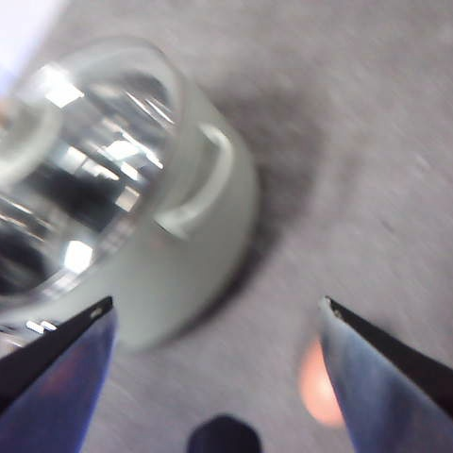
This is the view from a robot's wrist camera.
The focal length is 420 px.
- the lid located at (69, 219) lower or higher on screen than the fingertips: Higher
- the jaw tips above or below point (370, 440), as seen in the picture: Above
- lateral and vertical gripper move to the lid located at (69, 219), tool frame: Left 5.8 inches, down 3.0 inches
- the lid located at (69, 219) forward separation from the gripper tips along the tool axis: 11.2 inches
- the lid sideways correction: Left 5.8 inches
